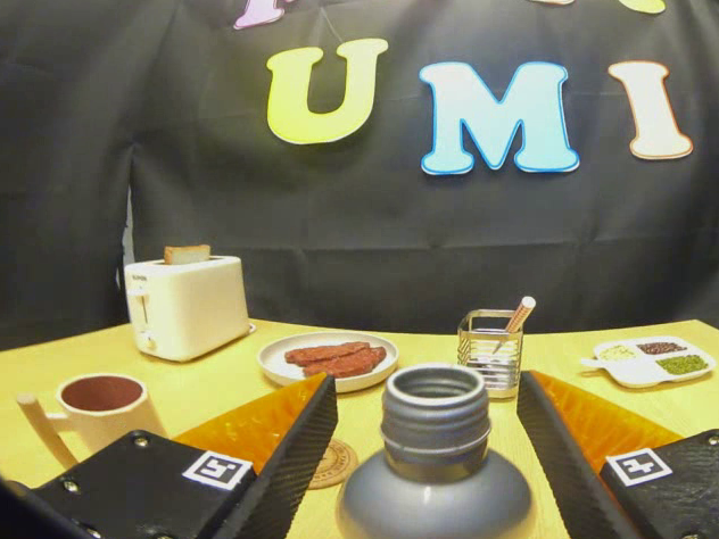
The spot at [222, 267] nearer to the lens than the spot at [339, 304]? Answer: yes
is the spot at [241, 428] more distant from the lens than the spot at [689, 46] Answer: no
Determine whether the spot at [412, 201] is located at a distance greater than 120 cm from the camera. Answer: no
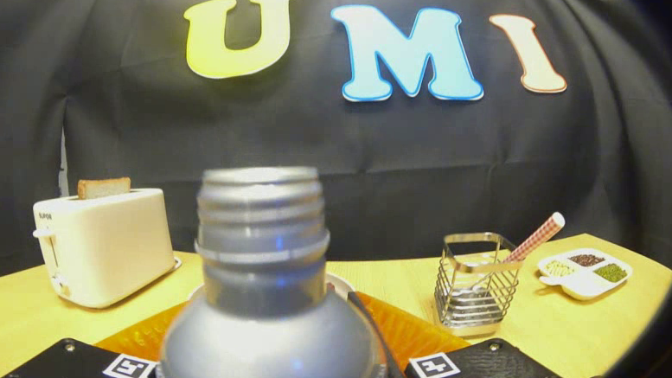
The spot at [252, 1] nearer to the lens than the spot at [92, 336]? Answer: no
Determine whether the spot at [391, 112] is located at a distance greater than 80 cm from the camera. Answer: no
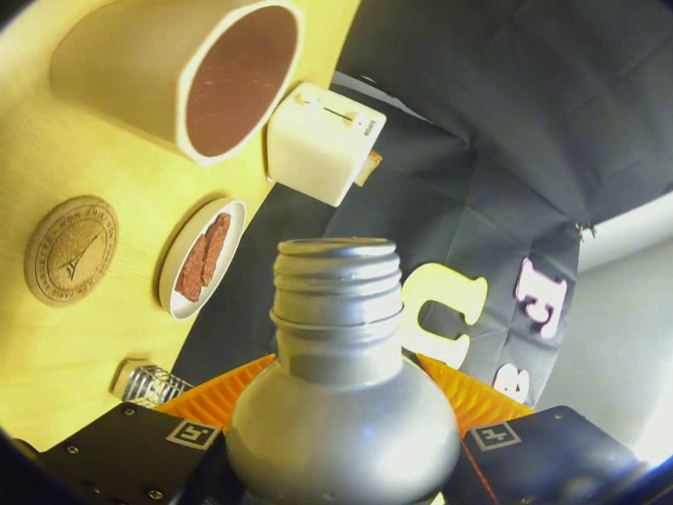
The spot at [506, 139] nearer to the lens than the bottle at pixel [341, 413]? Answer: no
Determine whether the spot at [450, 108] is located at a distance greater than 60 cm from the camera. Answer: yes
